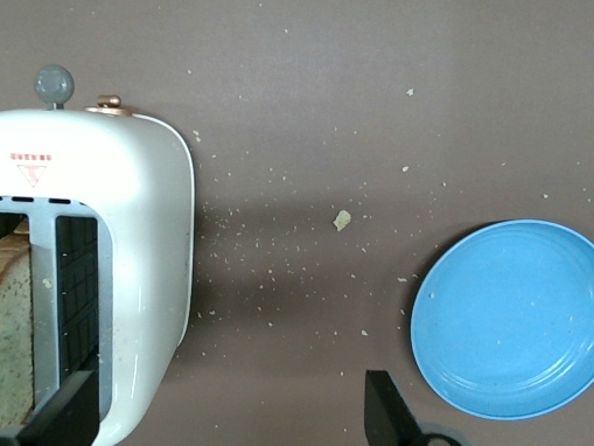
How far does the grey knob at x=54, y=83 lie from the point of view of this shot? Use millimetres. 269
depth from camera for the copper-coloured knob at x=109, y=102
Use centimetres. 36.0
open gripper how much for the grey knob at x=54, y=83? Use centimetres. 2.3
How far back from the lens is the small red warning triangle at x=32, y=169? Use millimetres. 257
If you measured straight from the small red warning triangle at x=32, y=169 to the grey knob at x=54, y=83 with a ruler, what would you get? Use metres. 0.054
